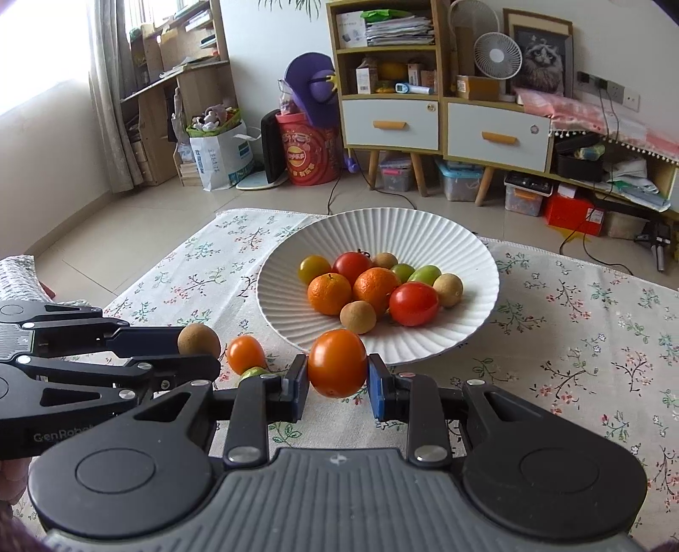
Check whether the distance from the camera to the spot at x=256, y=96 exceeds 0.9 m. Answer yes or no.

Yes

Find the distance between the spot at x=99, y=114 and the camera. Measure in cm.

Close to 142.2 cm.

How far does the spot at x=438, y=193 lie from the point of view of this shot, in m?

It's roughly 1.170 m from the lens.

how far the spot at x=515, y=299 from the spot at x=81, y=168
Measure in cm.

It comes to 247.0 cm.

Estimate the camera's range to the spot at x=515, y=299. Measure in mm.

273 mm from the camera.

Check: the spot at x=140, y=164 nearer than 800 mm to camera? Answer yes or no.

No

